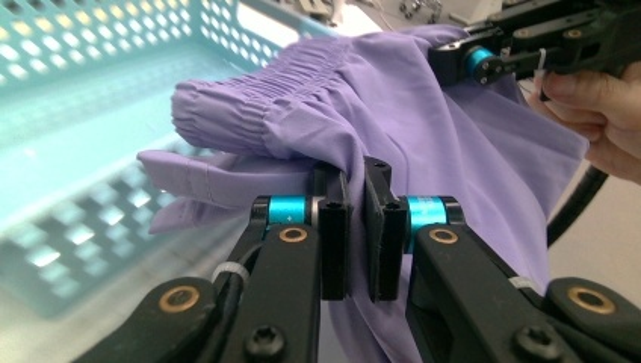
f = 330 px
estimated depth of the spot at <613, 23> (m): 0.16
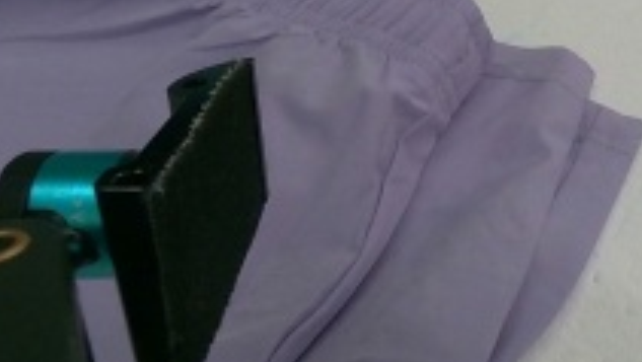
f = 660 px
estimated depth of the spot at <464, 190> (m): 0.20
